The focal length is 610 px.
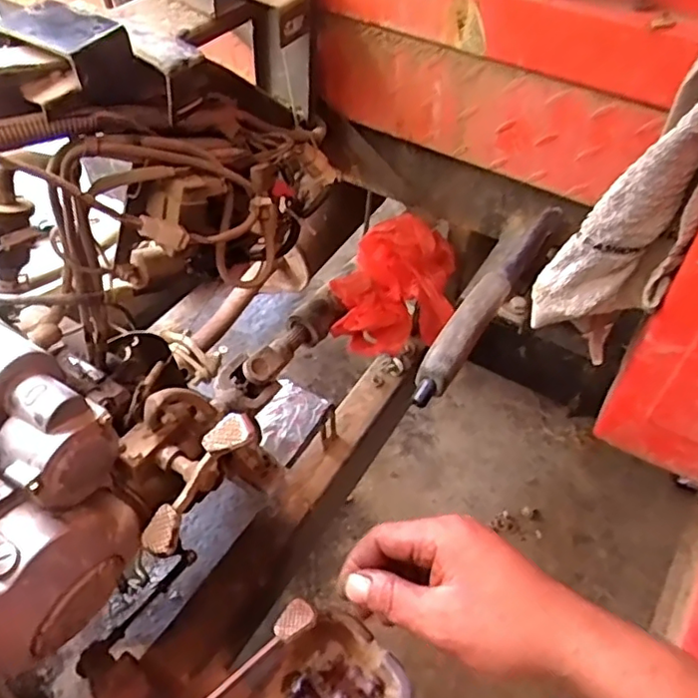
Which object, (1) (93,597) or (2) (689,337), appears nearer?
(2) (689,337)

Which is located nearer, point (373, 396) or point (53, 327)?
point (53, 327)

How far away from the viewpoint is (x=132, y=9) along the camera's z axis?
49.3 cm

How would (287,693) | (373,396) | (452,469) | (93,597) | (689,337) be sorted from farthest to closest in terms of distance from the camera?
(452,469) → (373,396) → (287,693) → (93,597) → (689,337)

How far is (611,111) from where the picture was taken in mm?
519

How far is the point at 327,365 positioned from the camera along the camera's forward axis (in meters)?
1.20

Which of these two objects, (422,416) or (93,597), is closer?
(93,597)

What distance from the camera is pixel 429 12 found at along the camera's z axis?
56.0 centimetres

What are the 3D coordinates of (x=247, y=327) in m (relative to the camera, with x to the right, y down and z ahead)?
(-0.209, -0.044, 1.266)

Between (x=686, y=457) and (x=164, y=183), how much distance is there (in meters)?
0.48

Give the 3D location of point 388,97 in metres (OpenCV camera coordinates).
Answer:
(0.042, -0.268, 0.652)

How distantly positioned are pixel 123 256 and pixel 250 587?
35.2 centimetres

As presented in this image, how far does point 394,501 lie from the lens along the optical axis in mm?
1017

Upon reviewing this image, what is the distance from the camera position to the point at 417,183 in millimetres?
732

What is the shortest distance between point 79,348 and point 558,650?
1.465 feet

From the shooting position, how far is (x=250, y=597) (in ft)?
2.06

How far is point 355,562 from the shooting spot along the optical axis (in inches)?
15.14

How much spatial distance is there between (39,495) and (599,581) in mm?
832

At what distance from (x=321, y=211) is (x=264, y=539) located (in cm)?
44.7

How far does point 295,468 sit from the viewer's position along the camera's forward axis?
68.6cm

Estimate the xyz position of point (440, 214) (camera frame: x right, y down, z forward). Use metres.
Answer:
(0.111, -0.163, 0.747)

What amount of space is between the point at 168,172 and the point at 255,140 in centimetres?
12.8

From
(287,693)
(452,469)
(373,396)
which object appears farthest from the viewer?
(452,469)
